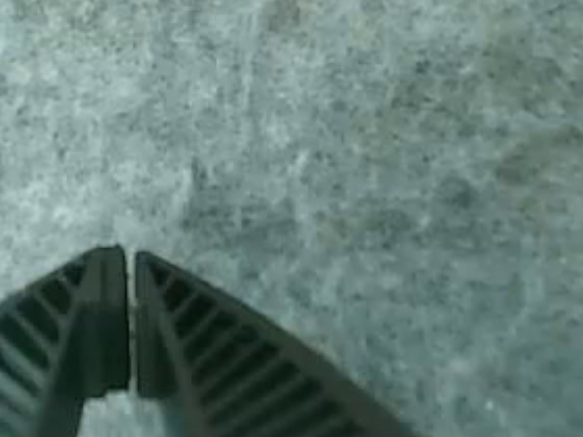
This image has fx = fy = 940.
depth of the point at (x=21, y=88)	162 millimeters.
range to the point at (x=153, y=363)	119 millimeters.
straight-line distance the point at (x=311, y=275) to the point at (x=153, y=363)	41 millimeters.
